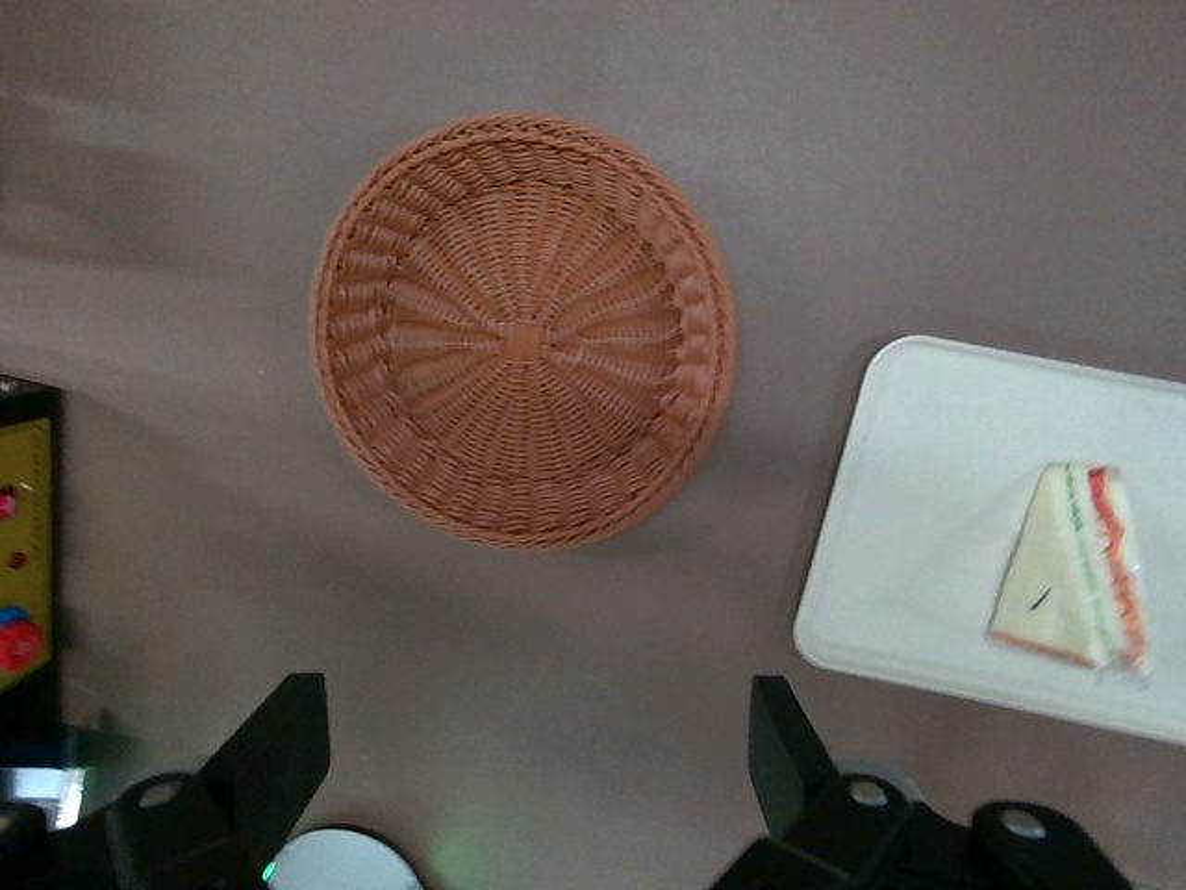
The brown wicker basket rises 0.060 m from the tabletop.
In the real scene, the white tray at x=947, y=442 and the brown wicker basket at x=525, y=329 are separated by 0.319 m, point to point.
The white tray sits 0.524 m from the camera.
